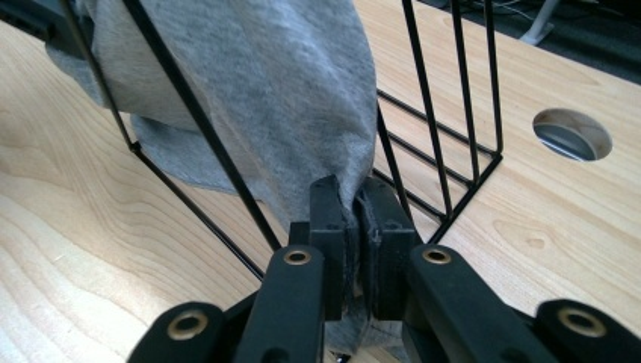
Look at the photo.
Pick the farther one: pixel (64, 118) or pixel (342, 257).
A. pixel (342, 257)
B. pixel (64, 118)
B
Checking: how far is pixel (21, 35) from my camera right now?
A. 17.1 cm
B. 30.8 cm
B
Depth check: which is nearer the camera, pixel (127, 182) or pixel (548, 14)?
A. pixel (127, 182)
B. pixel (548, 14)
A
